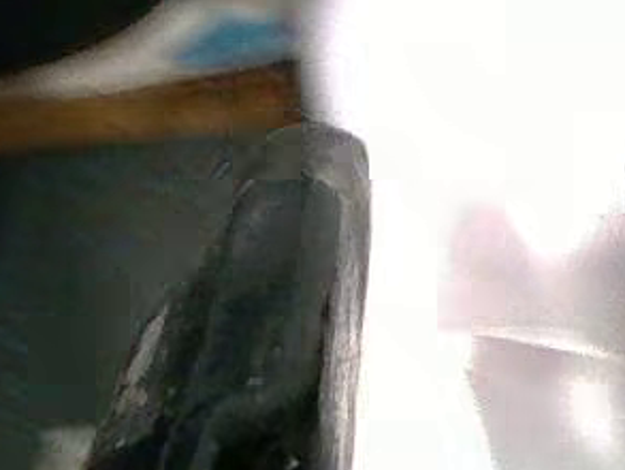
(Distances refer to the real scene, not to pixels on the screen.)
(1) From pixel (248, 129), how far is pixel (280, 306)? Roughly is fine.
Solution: The distance is about 66 cm.
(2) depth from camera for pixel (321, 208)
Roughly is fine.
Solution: That's 7 cm.
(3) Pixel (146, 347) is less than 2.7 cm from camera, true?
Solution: Nope.
